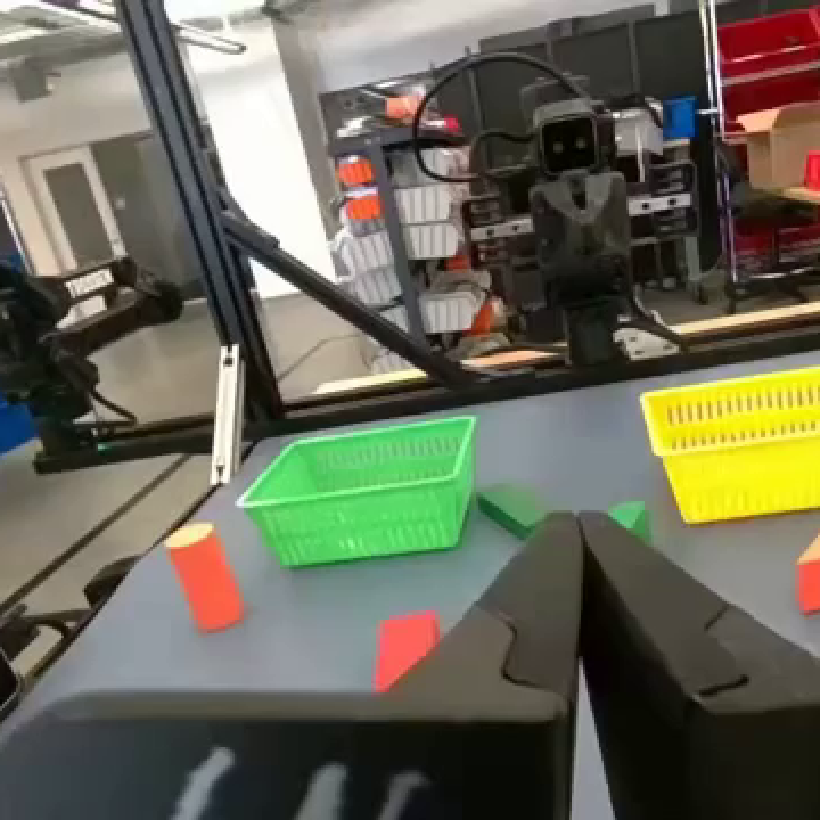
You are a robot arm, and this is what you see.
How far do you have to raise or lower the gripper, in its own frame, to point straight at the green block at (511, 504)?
17.6 centimeters down

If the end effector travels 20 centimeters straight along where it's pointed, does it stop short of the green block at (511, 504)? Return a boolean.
true

